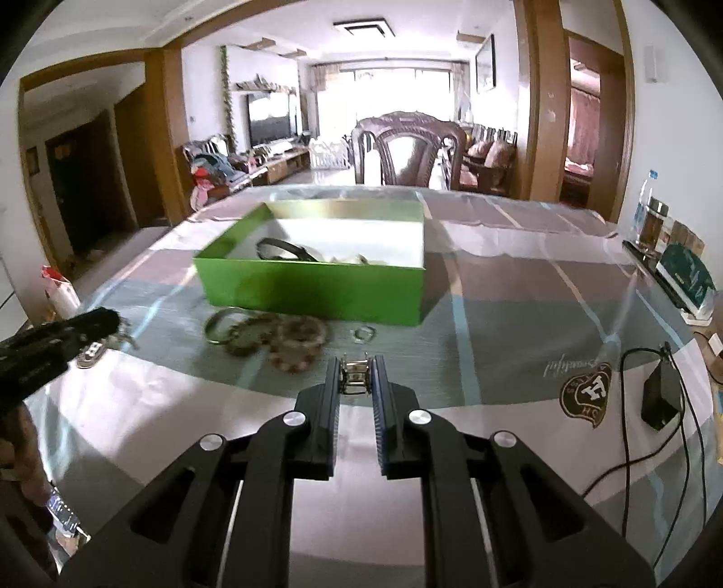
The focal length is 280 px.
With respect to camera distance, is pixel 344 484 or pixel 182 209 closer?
pixel 344 484

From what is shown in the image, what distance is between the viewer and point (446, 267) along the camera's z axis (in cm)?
39.3

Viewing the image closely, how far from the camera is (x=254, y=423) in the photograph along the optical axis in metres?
0.209

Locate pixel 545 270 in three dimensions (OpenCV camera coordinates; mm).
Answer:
(306, -39, 380)

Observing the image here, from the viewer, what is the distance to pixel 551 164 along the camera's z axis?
1600 mm

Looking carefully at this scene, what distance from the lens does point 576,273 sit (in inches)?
14.59

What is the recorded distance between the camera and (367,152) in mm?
1008

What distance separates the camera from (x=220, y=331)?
0.301m

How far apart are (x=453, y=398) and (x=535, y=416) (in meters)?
0.081

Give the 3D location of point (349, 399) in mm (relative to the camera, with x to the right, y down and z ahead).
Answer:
(-7, 91, 231)

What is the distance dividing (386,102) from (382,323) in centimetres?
599.2

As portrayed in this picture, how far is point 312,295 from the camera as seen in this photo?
0.970ft

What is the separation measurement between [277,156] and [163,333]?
4435 mm

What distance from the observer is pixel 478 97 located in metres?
3.494

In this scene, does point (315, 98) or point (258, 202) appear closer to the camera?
point (258, 202)

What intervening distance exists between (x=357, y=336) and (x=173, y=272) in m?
0.369

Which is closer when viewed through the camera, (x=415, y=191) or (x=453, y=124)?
(x=415, y=191)

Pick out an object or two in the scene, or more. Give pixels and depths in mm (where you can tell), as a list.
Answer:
- small ring [363, 334]
- small gold-and-silver trinket [356, 374]
- metal bangle [219, 324]
- carved wooden chair [407, 149]: 961 mm
- black adapter [660, 398]
- green-white carton [687, 272]
